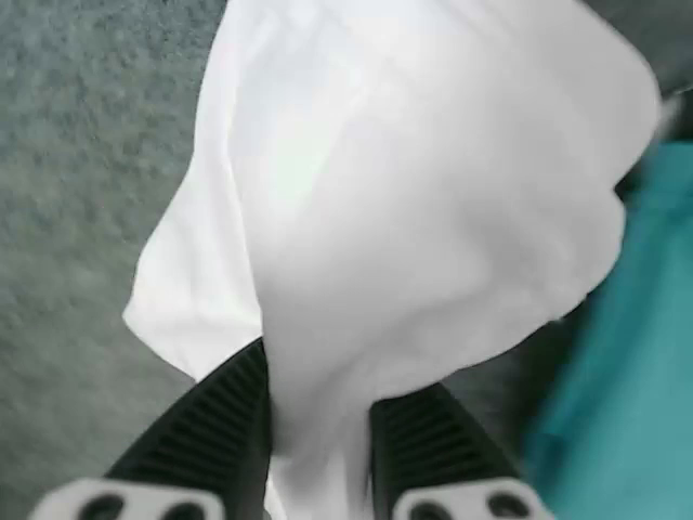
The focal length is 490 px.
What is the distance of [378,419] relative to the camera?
0.322 feet

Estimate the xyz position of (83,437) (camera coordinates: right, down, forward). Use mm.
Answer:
(-141, 91, 253)

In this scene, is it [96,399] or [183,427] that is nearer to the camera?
[183,427]

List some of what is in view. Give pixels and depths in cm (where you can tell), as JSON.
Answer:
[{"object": "teal shirt", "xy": [623, 326], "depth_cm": 19.4}, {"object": "folded white shirt", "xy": [412, 207]}]

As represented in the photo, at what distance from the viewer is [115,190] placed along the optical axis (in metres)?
0.219

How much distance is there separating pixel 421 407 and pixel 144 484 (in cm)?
5.3

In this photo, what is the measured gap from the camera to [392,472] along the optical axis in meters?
0.084

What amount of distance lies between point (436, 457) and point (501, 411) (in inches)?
6.91

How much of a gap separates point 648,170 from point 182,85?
0.191 meters

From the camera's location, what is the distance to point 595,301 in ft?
0.658

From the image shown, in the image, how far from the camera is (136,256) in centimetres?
22.7

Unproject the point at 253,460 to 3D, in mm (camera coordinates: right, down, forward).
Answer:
(-19, 36, 89)

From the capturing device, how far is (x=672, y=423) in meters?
0.203

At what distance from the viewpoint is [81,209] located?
222 mm

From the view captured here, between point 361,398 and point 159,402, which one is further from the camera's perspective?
point 159,402

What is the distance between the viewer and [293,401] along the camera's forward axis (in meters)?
0.114

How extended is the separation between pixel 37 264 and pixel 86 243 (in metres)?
0.027

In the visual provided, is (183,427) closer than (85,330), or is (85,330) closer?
(183,427)
